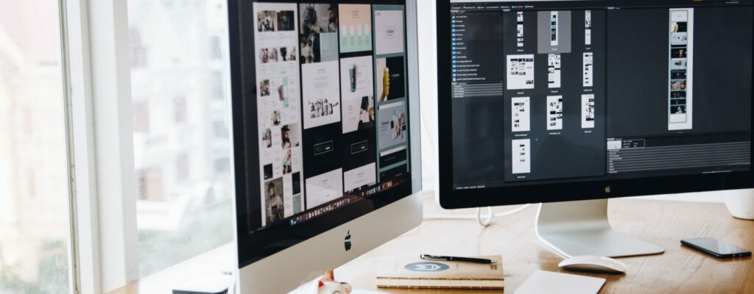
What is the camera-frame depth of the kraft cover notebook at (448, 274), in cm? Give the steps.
Edges: (376, 272), (504, 272)
True size across the view ≈ 19.8 cm
Apparent size = 504 - 376 = 128 px
Focal length ≈ 710 px
Distance = focal length × true size / apparent size = 710 × 19.8 / 128 = 109.8 cm
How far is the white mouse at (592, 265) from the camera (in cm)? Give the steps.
Edges: (559, 262), (626, 267)
True size across the view ≈ 11.0 cm
Apparent size = √((626 - 559)² + (267 - 262)²) = 67 px
Distance = focal length × true size / apparent size = 710 × 11.0 / 67 = 116.6 cm
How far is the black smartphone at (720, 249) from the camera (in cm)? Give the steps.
Edges: (684, 238), (744, 257)
True size across the view ≈ 11.3 cm
Apparent size = √((744 - 684)² + (257 - 238)²) = 63 px
Distance = focal length × true size / apparent size = 710 × 11.3 / 63 = 127.3 cm
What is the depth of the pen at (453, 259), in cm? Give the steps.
Edges: (419, 256), (496, 261)
True size across the view ≈ 12.7 cm
Apparent size = √((496 - 419)² + (261 - 256)²) = 77 px
Distance = focal length × true size / apparent size = 710 × 12.7 / 77 = 117.1 cm
